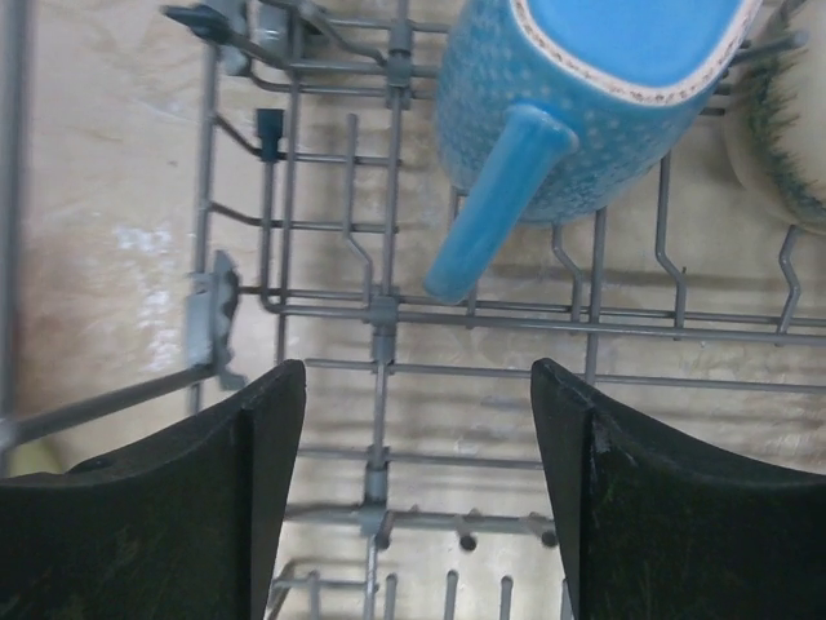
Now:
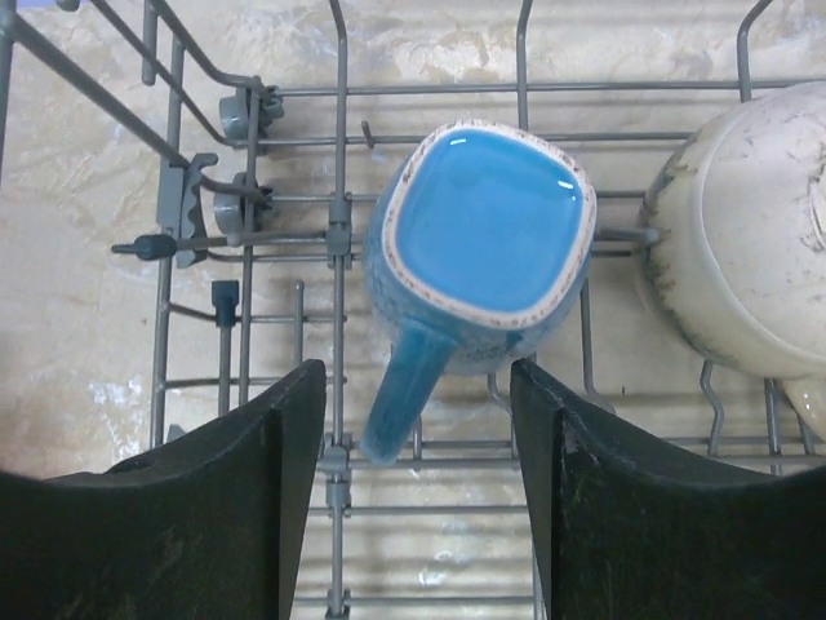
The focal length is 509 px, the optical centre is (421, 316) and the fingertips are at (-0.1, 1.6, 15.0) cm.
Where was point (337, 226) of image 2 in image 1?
[398, 55]
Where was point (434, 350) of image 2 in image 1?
[544, 146]
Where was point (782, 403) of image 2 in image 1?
out of view
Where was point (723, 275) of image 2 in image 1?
out of view
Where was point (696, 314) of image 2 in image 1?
[817, 155]
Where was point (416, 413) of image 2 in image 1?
[499, 241]
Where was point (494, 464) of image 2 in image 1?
[545, 334]
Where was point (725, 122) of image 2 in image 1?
out of view
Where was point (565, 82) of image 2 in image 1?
out of view
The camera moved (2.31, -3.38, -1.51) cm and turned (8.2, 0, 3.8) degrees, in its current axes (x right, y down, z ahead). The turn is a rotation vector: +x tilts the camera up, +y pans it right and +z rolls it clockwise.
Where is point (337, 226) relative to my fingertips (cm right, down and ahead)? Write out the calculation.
In image 1: (398, 55)
Lens distortion: small
Corrected for the turn = (398, 55) rotated by (-8.2, 0, -3.8) degrees = (385, 143)
Disparity in y = 143 - 226 = -83 px
Pixels from centre = 143 - 316 = -173 px
Depth = (focal length × move down - pixels from centre × move ahead) / disparity = (509 × (-3.38) - (-173) × (-1.51)) / (-83) = (-1720.42 - 261.23) / (-83) = -1981.65 / (-83) = 23.9 cm
Right of the camera = (x - centre x) × depth / focal length = (337 - 421) × 23.9 / 509 = -3.9 cm
Down from the camera = (y - centre y) × depth / focal length = (226 - 316) × 23.9 / 509 = -4.2 cm
Offset = (right, down, depth) - fingertips = (-3.9, -4.2, 23.9) - (-0.1, 1.6, 15.0) = (-3.8, -5.8, 8.9) cm
Is that point where the fingertips would close? no
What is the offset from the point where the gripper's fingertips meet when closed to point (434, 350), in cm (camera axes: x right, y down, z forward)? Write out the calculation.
In image 1: (544, 146)
Lens distortion: small
Corrected for the turn = (544, 146) rotated by (-8.2, 0, -3.8) degrees = (531, 216)
Disparity in y = 216 - 350 = -134 px
Pixels from centre = 216 - 316 = -100 px
Depth = (focal length × move down - pixels from centre × move ahead) / disparity = (509 × (-3.38) - (-100) × (-1.51)) / (-134) = (-1720.42 - 151) / (-134) = -1871.42 / (-134) = 14.0 cm
Right of the camera = (x - centre x) × depth / focal length = (434 - 421) × 14.0 / 509 = 0.4 cm
Down from the camera = (y - centre y) × depth / focal length = (350 - 316) × 14.0 / 509 = 0.9 cm
Offset = (right, down, depth) - fingertips = (0.4, 0.9, 14.0) - (-0.1, 1.6, 15.0) = (0.5, -0.7, -1.0) cm
Is that point where the fingertips would close? maybe
